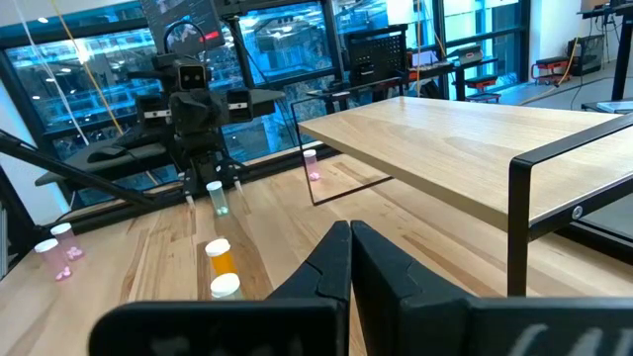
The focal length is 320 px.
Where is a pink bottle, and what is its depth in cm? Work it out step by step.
Location: (49, 250)
Opposite edges: (43, 241), (67, 277)
Size in pixels = sqrt((67 - 43)^2 + (277 - 241)^2) = 43 px
Actual size: about 6.4 cm
Depth = focal length * actual size / size in pixels = 320 * 6.4 / 43 = 47.6 cm
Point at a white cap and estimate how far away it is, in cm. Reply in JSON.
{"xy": [225, 285], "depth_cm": 29.9}
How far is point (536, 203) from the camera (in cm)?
18.0
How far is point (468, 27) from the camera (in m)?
3.71
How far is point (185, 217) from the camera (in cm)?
62.2
